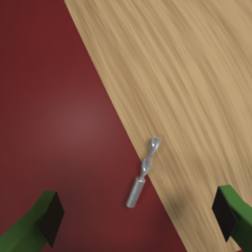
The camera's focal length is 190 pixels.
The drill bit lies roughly 2 in from the fingertips.
